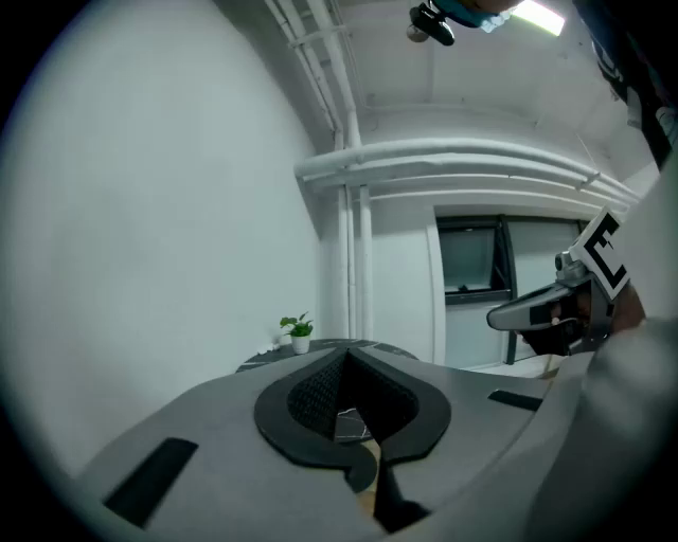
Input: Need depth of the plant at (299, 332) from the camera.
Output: approximately 78.6 centimeters
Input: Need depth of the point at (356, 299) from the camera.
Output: approximately 124.3 centimeters
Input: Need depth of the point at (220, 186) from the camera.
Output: approximately 55.9 centimeters
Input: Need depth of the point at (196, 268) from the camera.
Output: approximately 47.3 centimeters
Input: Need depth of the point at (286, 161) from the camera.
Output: approximately 103.3 centimeters
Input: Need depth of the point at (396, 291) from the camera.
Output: approximately 130.6 centimeters
